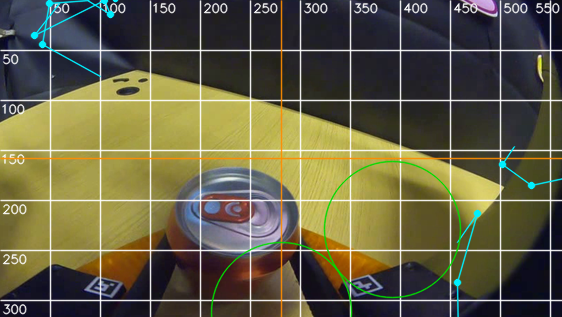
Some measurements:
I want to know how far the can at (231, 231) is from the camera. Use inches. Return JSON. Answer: {"result_in": 3.3}
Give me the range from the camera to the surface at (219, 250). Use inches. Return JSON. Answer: {"result_in": 3.1}
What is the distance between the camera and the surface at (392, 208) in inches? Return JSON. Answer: {"result_in": 10.8}
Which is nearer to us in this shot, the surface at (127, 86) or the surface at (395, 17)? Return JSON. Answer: {"result": "surface at (395, 17)"}
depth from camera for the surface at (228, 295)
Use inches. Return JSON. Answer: {"result_in": 4.5}
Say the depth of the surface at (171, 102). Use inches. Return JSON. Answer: {"result_in": 15.3}
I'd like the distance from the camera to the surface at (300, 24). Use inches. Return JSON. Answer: {"result_in": 11.5}
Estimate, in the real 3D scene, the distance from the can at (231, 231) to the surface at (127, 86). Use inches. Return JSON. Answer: {"result_in": 20.8}
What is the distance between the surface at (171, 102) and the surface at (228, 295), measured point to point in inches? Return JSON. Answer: {"result_in": 15.8}
